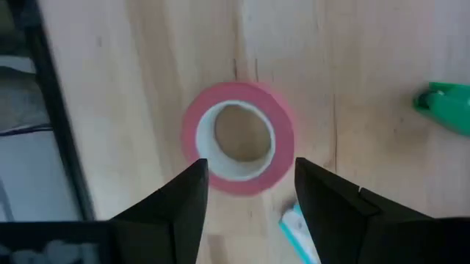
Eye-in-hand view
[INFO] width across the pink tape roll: 6 centimetres
